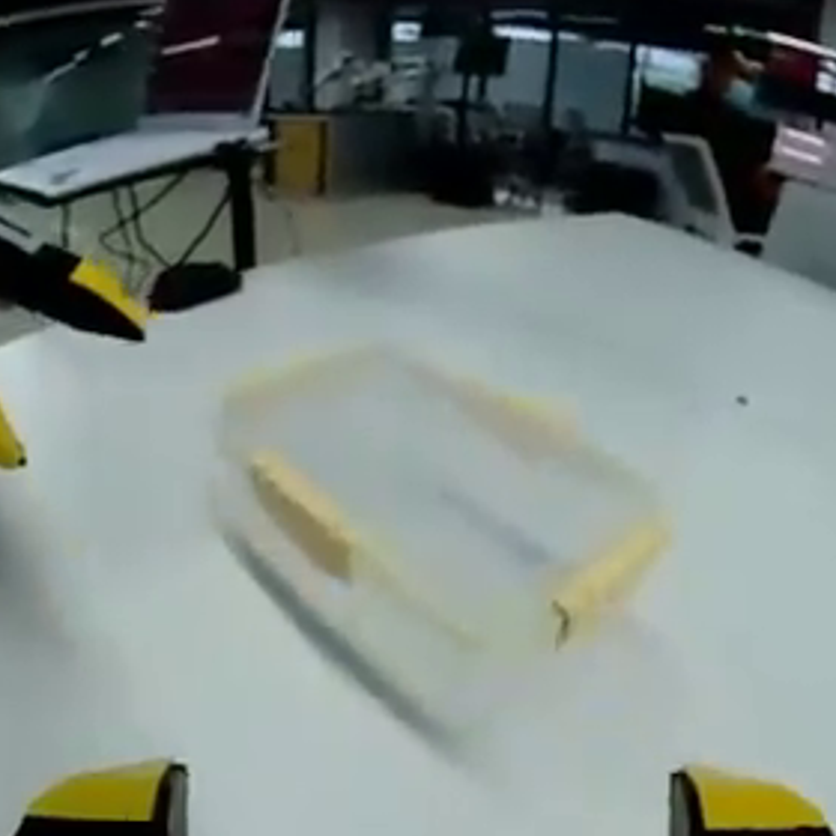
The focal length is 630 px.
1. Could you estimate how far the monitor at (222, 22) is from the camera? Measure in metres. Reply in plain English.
Depth: 0.587 m.
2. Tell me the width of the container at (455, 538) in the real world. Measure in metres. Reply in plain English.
It measures about 0.129 m.
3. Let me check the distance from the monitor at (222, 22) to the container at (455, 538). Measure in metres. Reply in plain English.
The distance is about 0.713 m.
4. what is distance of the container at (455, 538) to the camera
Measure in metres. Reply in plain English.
Close to 0.304 m.
